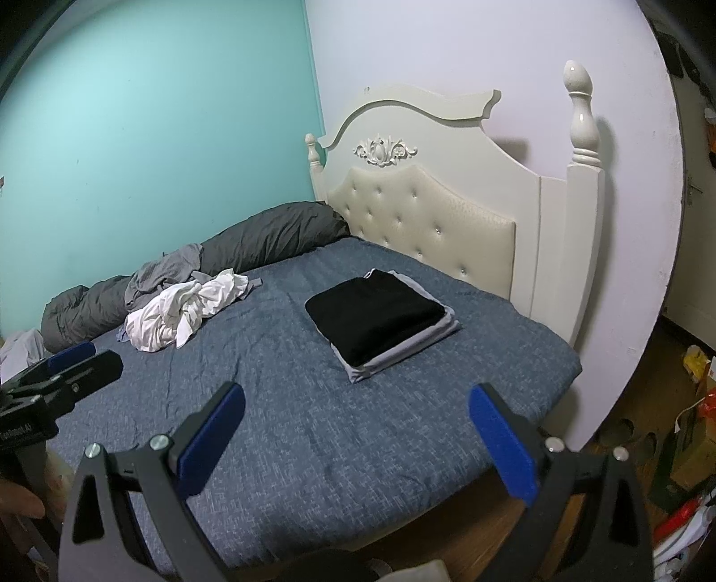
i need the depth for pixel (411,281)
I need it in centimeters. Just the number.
71.1
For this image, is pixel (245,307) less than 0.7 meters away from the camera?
No
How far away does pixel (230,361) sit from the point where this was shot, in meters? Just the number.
0.674
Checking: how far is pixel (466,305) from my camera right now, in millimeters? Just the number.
639
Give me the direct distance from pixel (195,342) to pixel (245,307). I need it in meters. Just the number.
0.224
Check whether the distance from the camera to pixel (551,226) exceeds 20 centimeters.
Yes
